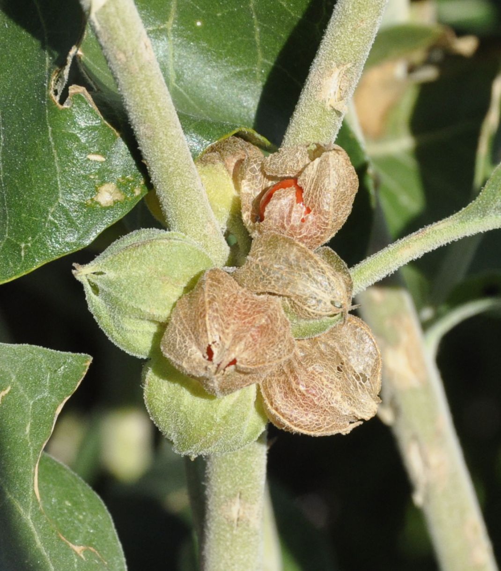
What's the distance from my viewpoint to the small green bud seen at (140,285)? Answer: about 0.131 m
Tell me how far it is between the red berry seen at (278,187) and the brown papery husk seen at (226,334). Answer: about 0.020 m
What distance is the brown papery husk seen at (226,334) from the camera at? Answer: about 0.128 m
